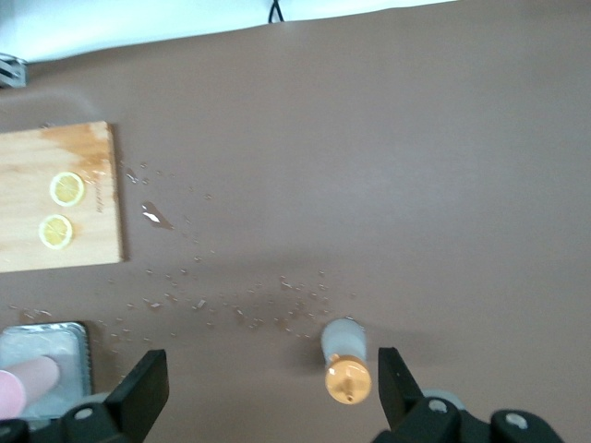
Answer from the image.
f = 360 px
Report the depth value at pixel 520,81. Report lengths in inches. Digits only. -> 22
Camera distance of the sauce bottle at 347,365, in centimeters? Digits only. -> 43
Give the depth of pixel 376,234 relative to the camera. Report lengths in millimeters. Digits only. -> 576
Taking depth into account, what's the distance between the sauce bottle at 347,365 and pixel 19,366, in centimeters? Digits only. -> 49
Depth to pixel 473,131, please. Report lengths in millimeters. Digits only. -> 561
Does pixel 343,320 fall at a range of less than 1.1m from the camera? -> yes
